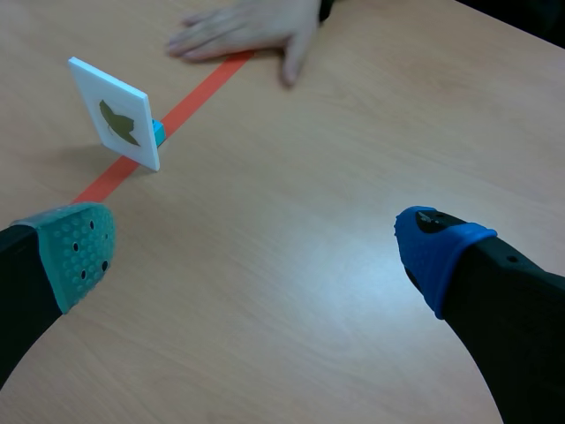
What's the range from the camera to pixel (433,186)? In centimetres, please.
36.0 cm.
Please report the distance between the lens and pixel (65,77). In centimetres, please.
36.5 cm.
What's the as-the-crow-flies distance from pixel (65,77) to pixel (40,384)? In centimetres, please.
30.0 cm.
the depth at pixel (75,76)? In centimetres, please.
26.0 cm.
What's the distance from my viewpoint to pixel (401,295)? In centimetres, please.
30.2 cm.
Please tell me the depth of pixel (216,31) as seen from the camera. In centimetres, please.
39.4 cm.
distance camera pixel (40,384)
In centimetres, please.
24.0 cm.
